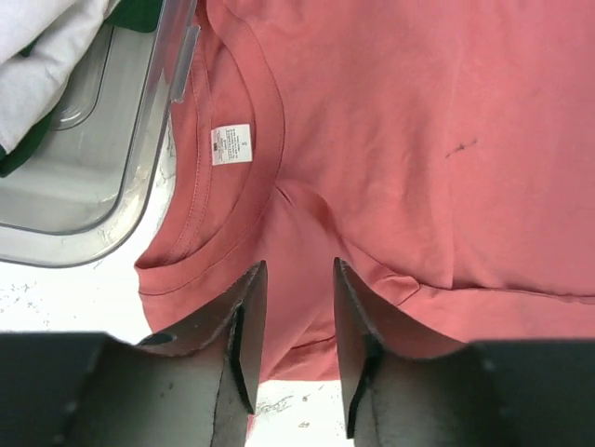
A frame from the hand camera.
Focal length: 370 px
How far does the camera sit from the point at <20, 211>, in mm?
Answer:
Around 239 millimeters
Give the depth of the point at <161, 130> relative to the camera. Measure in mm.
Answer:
Around 171 millimeters
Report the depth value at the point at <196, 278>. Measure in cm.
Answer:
Around 27.4 centimeters
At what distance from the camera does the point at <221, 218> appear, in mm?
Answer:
Around 272 millimeters
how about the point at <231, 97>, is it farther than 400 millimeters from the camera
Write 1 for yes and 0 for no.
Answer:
0
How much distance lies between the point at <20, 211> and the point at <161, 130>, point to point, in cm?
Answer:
Around 14.3 centimeters
